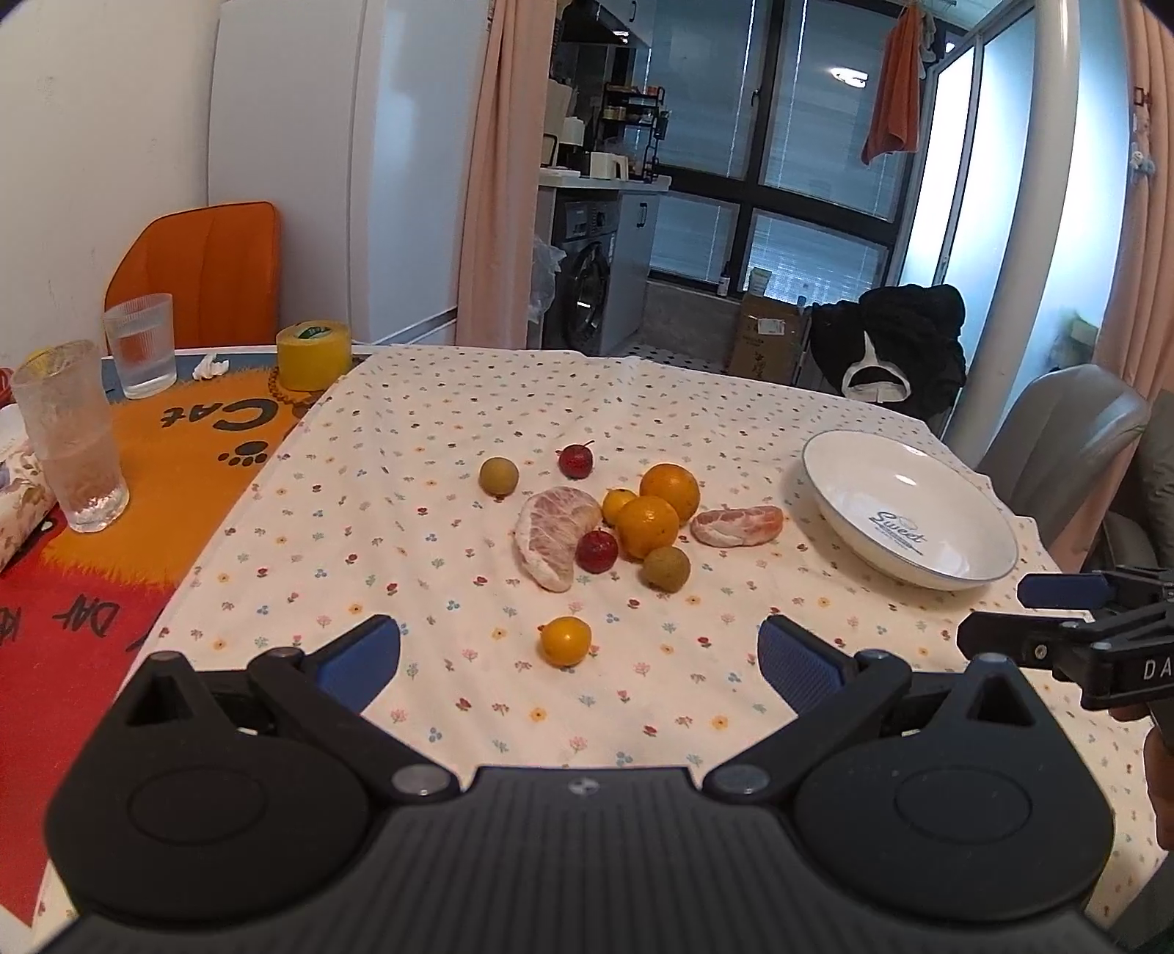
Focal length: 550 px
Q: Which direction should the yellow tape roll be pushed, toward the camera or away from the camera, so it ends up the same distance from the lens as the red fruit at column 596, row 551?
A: Toward the camera.
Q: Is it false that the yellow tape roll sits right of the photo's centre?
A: Yes.
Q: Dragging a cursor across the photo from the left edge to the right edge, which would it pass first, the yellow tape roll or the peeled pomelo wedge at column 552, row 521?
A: The yellow tape roll.
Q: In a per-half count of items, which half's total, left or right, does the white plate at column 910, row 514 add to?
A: Right.
